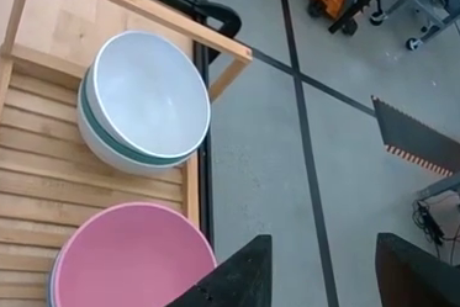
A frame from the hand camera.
Suppose the pink bowl near (136, 257) gets bumped leftward in the photo. Does that move it toward the centre?
No
Counting pixel columns from the left edge, does the white bowl near (147, 93) come after the middle column?
No
